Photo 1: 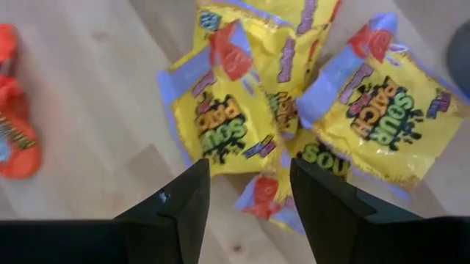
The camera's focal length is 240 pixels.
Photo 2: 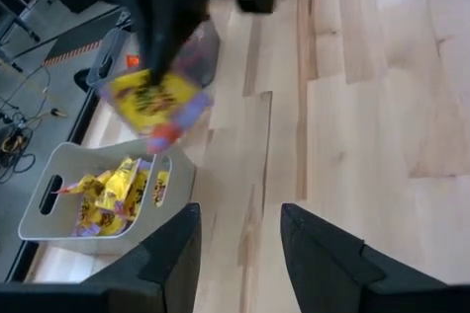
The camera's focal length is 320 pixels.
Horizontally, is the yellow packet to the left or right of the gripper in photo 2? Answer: left
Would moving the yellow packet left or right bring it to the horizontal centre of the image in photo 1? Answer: left
